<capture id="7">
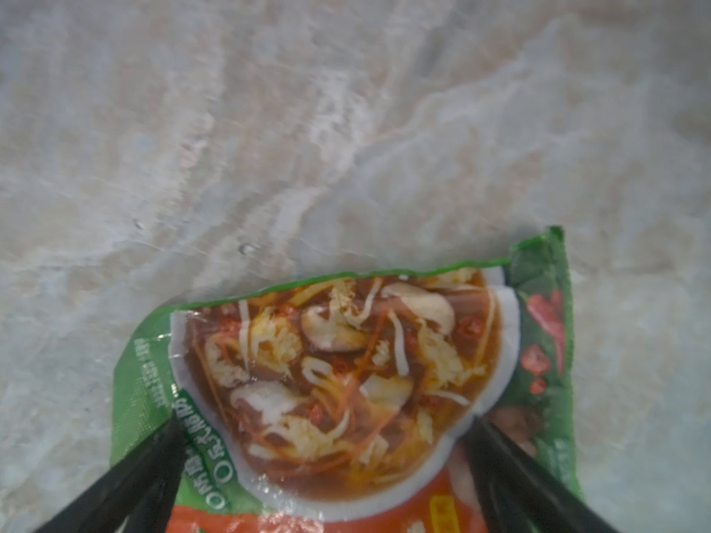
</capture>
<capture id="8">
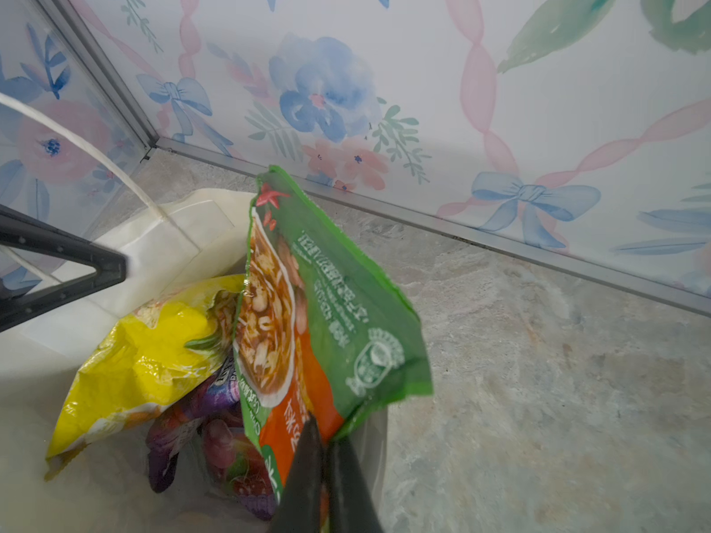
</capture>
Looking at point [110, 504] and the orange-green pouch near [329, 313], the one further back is point [110, 504].
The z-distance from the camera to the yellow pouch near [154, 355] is 0.177 m.
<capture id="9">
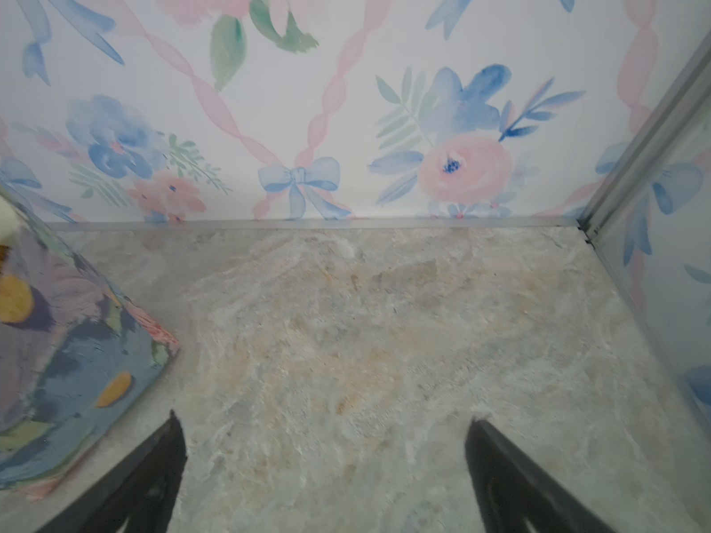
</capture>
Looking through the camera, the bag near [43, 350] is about 0.195 m away.
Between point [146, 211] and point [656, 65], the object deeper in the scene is point [146, 211].
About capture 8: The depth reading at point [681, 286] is 0.463 m.
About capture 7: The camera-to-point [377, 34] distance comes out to 0.082 m.
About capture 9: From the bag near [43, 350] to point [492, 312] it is 0.478 m.
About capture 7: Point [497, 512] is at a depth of 0.085 m.
